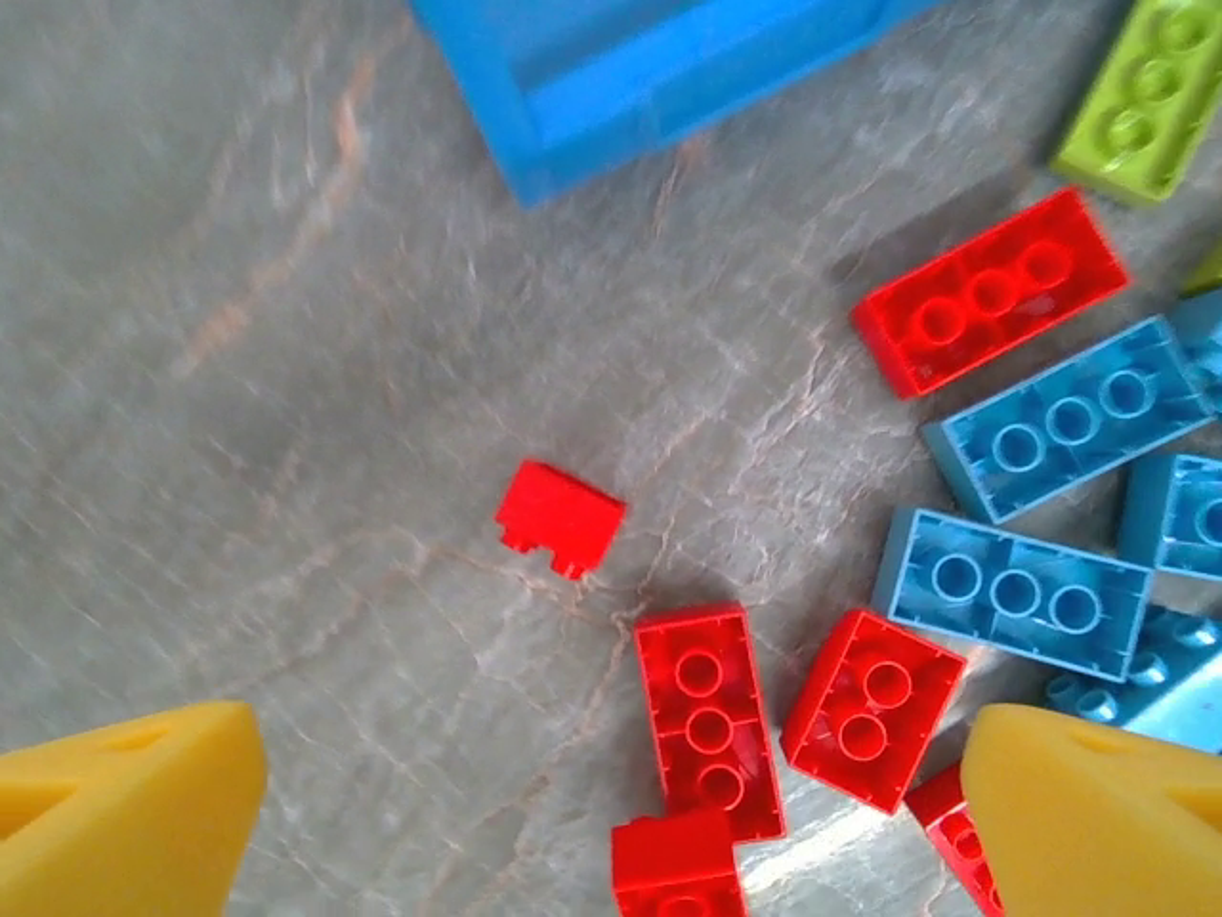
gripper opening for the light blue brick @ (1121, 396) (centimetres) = 3.1
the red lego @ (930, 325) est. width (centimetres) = 3.1
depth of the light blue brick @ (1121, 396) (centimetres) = 20.6
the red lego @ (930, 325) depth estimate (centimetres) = 21.2
